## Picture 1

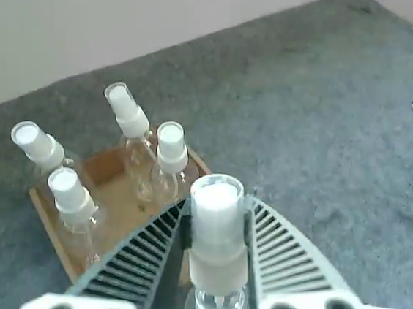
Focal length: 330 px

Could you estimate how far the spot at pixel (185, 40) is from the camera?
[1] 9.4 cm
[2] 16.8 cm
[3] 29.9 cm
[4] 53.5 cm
[4]
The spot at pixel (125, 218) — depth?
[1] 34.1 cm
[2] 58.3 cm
[1]
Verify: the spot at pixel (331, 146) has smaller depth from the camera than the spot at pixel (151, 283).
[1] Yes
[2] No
[2]
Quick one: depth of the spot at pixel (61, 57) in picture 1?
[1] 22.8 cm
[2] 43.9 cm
[2]
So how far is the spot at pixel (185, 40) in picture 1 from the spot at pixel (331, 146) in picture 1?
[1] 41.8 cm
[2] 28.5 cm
[2]
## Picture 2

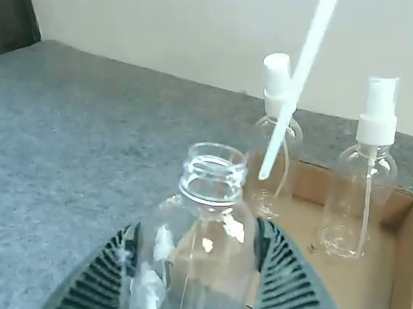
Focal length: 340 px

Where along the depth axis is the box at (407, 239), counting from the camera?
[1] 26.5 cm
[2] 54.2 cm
[1]
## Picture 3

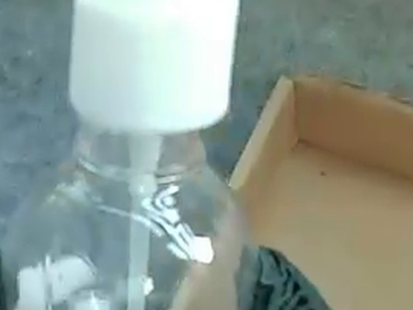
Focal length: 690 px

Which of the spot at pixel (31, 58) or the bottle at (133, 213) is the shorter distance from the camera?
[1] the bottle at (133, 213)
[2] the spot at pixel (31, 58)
[1]
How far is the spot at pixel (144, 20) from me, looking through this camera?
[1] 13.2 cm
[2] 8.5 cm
[2]
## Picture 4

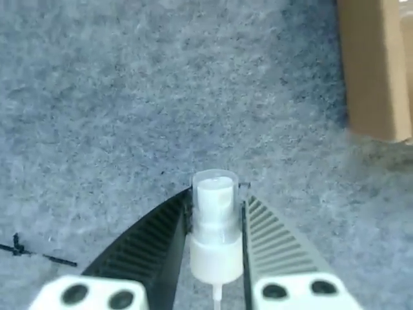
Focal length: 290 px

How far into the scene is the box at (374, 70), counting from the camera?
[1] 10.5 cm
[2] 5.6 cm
[1]
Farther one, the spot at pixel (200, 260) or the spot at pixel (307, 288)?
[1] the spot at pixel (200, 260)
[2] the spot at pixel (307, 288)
[1]
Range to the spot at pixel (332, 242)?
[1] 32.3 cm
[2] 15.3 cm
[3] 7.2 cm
[2]
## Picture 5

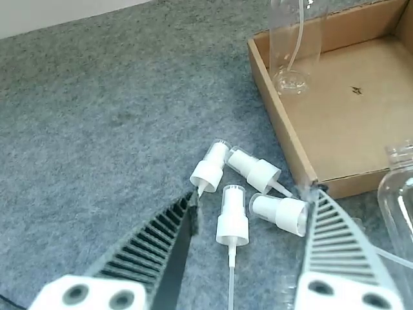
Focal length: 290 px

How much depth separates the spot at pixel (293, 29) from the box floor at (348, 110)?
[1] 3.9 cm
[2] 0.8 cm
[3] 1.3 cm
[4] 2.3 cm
[1]
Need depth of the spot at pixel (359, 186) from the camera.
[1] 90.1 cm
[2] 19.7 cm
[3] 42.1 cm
[2]
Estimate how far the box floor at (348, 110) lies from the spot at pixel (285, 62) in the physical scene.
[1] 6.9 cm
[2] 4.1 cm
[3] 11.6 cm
[1]
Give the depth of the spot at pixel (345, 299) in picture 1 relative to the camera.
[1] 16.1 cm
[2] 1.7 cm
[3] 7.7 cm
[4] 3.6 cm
[3]
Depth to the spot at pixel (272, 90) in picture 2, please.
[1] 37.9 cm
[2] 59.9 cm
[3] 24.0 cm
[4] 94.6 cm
[3]
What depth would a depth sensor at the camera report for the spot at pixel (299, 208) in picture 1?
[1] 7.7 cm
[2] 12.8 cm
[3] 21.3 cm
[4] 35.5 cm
[4]
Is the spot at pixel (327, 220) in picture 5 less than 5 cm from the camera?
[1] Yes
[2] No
[2]
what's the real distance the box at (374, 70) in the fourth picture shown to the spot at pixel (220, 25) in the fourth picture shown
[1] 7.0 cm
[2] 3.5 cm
[1]
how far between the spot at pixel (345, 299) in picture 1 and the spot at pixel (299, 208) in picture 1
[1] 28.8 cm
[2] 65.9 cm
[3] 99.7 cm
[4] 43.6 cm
[1]
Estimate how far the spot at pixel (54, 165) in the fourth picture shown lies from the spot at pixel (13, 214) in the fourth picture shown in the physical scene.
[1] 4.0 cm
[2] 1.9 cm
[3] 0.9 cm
[1]
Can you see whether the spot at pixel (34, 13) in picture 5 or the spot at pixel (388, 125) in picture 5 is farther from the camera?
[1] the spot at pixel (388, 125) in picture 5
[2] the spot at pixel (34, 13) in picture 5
[2]
